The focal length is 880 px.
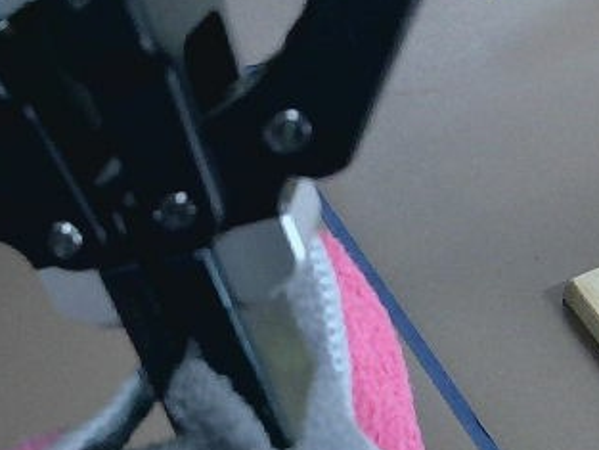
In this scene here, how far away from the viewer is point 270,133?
11.4 centimetres

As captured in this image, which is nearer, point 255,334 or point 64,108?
point 64,108

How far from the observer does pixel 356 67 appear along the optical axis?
0.11m

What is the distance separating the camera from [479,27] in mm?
678

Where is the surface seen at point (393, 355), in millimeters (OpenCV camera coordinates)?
(20, 28, 190)

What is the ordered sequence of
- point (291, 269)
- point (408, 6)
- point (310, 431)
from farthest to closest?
point (310, 431), point (291, 269), point (408, 6)

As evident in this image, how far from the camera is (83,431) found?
0.492 ft

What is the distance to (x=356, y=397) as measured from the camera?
0.17 m

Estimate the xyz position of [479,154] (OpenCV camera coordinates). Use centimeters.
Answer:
(11.7, -4.6, 60.2)

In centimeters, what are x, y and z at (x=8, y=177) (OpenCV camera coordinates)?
(-4.1, -0.7, 12.2)

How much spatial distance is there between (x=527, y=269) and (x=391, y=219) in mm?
86

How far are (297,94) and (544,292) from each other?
1.489 feet

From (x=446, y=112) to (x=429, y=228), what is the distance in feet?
0.34

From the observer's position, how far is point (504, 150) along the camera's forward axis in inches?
23.81

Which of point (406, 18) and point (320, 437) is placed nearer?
point (406, 18)

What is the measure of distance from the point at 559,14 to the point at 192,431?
61.2 centimetres

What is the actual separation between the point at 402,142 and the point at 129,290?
487mm

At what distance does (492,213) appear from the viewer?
572mm

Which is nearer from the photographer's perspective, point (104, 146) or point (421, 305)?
point (104, 146)

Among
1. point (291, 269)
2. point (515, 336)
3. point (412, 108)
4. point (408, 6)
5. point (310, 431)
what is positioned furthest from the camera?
point (412, 108)

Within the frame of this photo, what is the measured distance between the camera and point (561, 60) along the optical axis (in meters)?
0.66

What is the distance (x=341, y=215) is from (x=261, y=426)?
1.394 feet

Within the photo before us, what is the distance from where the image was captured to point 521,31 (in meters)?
0.68
